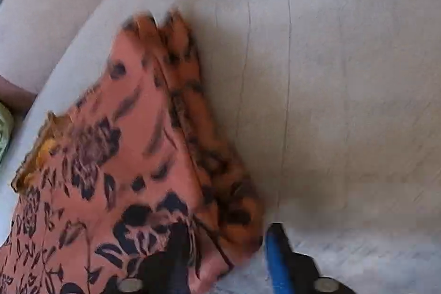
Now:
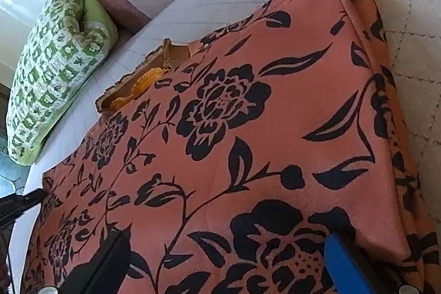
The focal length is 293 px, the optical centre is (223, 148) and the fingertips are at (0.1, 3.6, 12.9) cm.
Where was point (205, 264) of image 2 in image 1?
[112, 269]
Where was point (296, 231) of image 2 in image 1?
[149, 220]
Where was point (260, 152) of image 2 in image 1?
[118, 176]
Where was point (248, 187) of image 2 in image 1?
[116, 203]
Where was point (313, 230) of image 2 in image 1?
[161, 215]
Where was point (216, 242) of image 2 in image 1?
[111, 249]
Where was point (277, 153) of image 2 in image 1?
[128, 172]
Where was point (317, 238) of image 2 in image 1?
[165, 221]
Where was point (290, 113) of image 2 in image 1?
[132, 140]
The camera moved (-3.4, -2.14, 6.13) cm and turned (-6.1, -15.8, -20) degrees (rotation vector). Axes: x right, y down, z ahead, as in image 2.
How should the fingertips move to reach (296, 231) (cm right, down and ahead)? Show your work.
Same point in image 1: (149, 220)
Lens distortion: too large to triangulate
Depth ≈ 11.7 cm
Right of the camera ≈ 3.1 cm
Down from the camera ≈ 3.5 cm
Offset = (right, down, depth) − fingertips = (3.1, 3.5, 11.7) − (0.1, 3.6, 12.9) = (3.0, -0.1, -1.2) cm
Is that point where the fingertips would close? maybe
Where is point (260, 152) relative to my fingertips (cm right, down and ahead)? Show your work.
Same point in image 1: (118, 176)
Lens distortion: too large to triangulate
Depth ≈ 14.4 cm
Right of the camera = (x − centre x) × depth / focal length = (260 − 223) × 14.4 / 293 = 1.8 cm
Down from the camera = (y − centre y) × depth / focal length = (152 − 148) × 14.4 / 293 = 0.2 cm
Offset = (right, down, depth) − fingertips = (1.8, 0.2, 14.4) − (0.1, 3.6, 12.9) = (1.7, -3.4, 1.5) cm
Is that point where the fingertips would close? no
